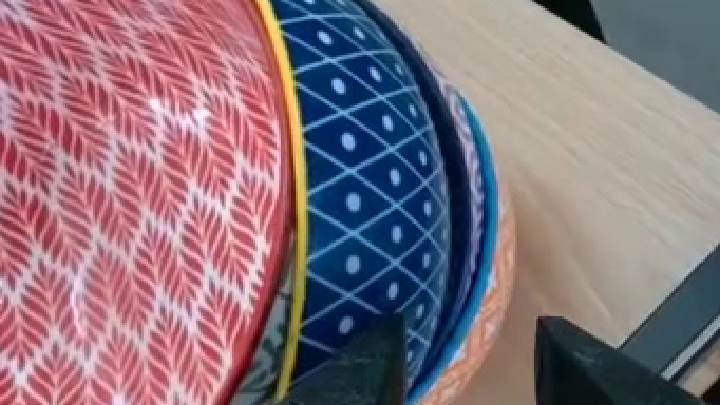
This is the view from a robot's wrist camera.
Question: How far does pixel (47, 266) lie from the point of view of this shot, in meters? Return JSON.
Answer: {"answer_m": 0.160}

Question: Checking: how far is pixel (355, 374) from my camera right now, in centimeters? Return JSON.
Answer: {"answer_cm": 8.1}

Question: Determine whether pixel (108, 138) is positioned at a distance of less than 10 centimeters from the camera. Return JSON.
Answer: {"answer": false}

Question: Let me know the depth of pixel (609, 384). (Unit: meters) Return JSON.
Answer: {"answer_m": 0.075}

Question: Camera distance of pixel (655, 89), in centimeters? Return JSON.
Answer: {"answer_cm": 20.6}

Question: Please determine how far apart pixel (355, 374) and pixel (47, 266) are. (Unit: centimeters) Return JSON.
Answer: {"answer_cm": 10.6}

